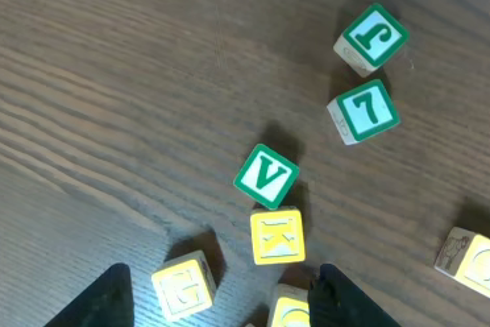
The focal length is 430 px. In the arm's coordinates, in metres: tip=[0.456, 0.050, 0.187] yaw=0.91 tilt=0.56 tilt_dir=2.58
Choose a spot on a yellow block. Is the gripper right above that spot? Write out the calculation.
Yellow block: pixel (274, 224)
Going straight down, the gripper lands at: (234, 217)
Gap right in the picture ~ 0.025 m
Gap up in the picture ~ -0.001 m
Picture right, in the arm's axes = (cos(yaw), sin(yaw)) = (cos(0.91), sin(0.91)) = (0.614, 0.790)
Picture up, in the arm's axes = (-sin(yaw), cos(yaw)) = (-0.790, 0.614)
Move = gap right * picture right + gap up * picture up = 0.025 * (0.614, 0.790) + (-0.001) * (-0.790, 0.614) = (0.016, 0.019) m
New position = tip + move = (0.456, 0.050) + (0.016, 0.019) = (0.472, 0.069) m
Distance to move = sqrt(0.016**2 + 0.019**2) = 0.025 m
Lined up (within 0.02 m)? 0.025 >= 0.02, so no
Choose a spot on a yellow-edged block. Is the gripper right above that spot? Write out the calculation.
Yellow-edged block: pixel (183, 282)
Going straight down, the gripper lands at: (234, 217)
Gap right in the picture ~ -0.030 m
Gap up in the picture ~ -0.037 m
Picture right, in the arm's axes = (cos(yaw), sin(yaw)) = (cos(0.91), sin(0.91)) = (0.614, 0.790)
Picture up, in the arm's axes = (-sin(yaw), cos(yaw)) = (-0.790, 0.614)
Move = gap right * picture right + gap up * picture up = -0.030 * (0.614, 0.790) + (-0.037) * (-0.790, 0.614) = (0.011, -0.046) m
New position = tip + move = (0.456, 0.050) + (0.011, -0.046) = (0.467, 0.004) m
Distance to move = sqrt(0.011**2 + (-0.046)**2) = 0.047 m
Lined up (within 0.02 m)? 0.047 >= 0.02, so no
